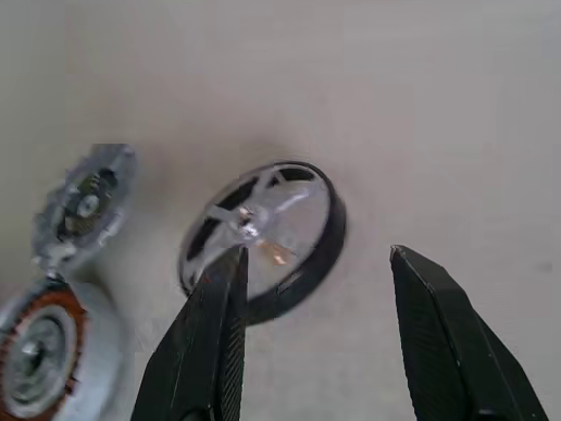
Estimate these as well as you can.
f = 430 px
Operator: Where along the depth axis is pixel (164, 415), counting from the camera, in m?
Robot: 0.062 m from the camera.
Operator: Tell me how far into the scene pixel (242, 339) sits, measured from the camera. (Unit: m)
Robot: I'd estimate 0.086 m.
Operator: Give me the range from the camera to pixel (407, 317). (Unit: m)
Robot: Pixel (407, 317) sits about 0.091 m away.
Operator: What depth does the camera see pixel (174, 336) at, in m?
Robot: I'd say 0.073 m.
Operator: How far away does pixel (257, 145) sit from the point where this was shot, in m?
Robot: Depth: 0.248 m.
